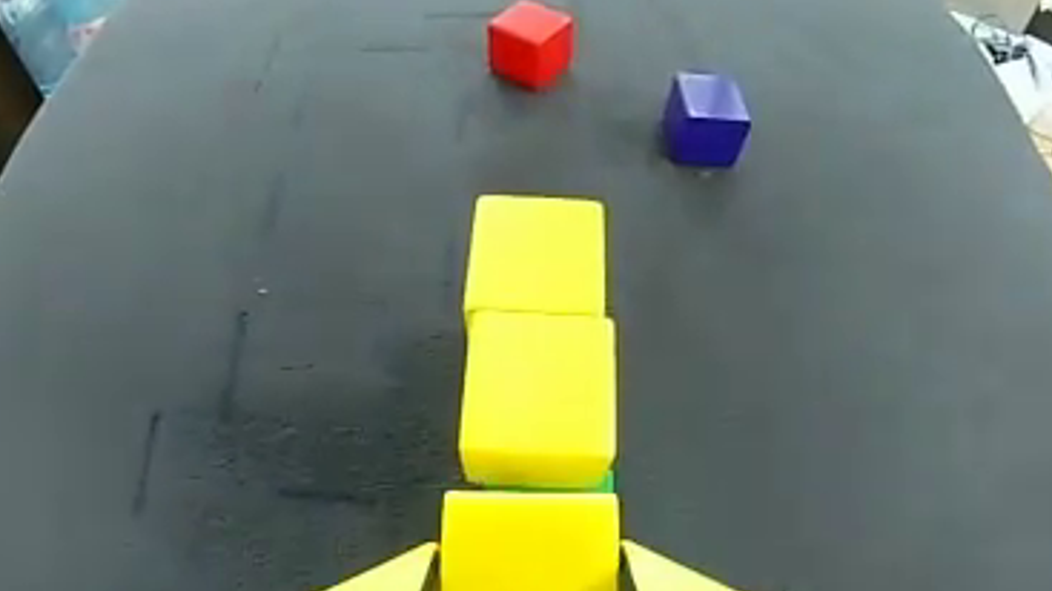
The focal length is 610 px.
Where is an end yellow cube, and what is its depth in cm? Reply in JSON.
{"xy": [540, 251], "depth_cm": 13.4}
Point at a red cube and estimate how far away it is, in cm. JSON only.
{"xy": [528, 38], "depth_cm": 26.2}
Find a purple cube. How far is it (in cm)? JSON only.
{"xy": [706, 110], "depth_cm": 24.2}
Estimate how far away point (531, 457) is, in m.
0.11
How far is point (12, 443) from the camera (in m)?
0.19
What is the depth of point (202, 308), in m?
0.23
